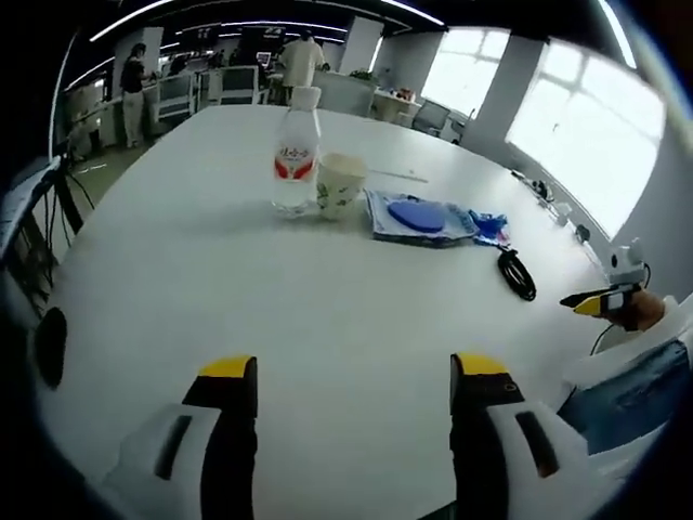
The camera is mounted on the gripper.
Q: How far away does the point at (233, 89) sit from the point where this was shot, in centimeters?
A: That's 165.4 cm.
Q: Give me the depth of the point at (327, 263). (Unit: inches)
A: Close to 10.6 in.
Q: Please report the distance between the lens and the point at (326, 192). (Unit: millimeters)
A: Depth: 292 mm.
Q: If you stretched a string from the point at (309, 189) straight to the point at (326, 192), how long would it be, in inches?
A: Best guess: 0.9 in.
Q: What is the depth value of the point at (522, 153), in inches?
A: 72.9 in, roughly.
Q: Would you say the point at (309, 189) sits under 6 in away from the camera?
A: no
